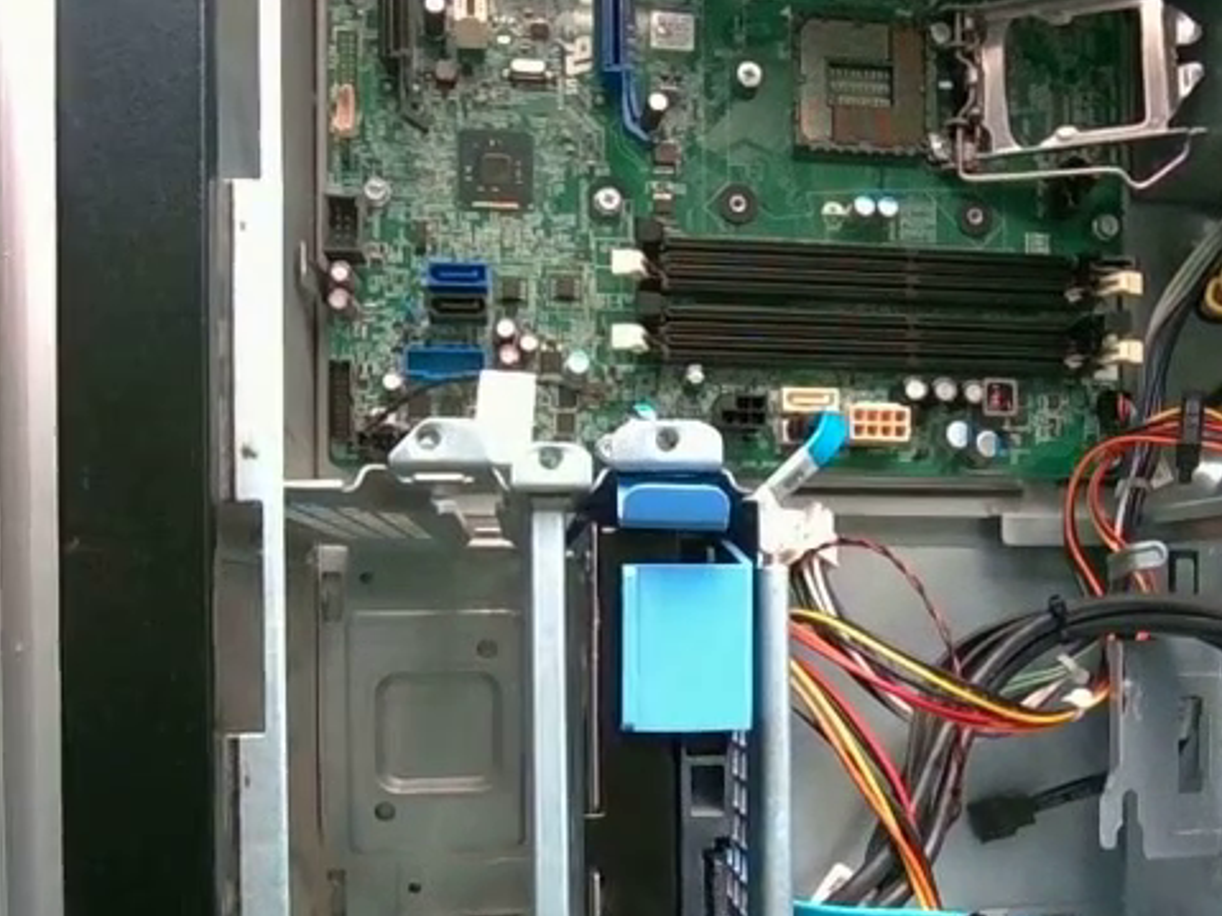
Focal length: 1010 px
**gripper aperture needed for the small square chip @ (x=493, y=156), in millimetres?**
21 mm

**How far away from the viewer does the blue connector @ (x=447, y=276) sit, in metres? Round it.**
0.28 m

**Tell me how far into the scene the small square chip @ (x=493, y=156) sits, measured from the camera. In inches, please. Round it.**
11 in

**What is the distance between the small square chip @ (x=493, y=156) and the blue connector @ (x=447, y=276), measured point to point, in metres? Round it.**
0.04 m

